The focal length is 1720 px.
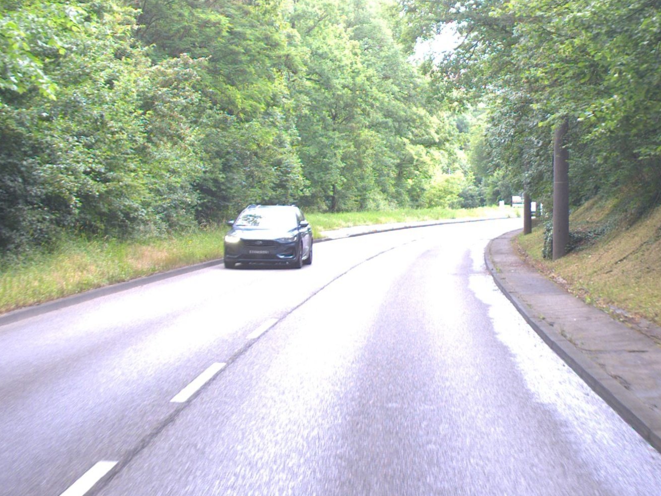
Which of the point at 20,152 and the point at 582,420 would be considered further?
the point at 20,152

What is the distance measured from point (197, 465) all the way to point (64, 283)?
50.3 ft

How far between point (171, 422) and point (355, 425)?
1.27 metres

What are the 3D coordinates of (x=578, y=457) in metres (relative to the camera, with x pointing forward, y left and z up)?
(10.52, -1.52, -1.27)

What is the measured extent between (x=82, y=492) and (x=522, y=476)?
2.46 meters

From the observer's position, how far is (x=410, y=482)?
31.5ft

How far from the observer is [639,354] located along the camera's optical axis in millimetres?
16264

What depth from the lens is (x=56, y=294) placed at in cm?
2453

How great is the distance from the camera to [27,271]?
1070 inches

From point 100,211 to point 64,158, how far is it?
4261 mm

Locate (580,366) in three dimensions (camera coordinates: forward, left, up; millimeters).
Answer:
(16255, -2373, -1119)

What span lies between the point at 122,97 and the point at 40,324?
826 centimetres

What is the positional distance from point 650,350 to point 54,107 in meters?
14.5

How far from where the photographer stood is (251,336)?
1922 cm

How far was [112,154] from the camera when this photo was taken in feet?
108

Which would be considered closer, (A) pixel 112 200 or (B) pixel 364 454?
(B) pixel 364 454

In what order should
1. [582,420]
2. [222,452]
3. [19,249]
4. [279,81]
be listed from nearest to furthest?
[222,452] < [582,420] < [19,249] < [279,81]

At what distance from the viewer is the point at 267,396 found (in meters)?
13.6

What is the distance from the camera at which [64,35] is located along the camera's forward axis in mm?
25370

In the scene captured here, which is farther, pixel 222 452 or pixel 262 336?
pixel 262 336

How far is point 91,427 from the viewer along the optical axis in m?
11.8

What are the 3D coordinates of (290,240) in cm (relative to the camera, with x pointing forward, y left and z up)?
(4063, 93, 18)

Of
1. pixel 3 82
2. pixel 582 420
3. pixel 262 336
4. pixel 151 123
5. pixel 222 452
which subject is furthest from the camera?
pixel 151 123
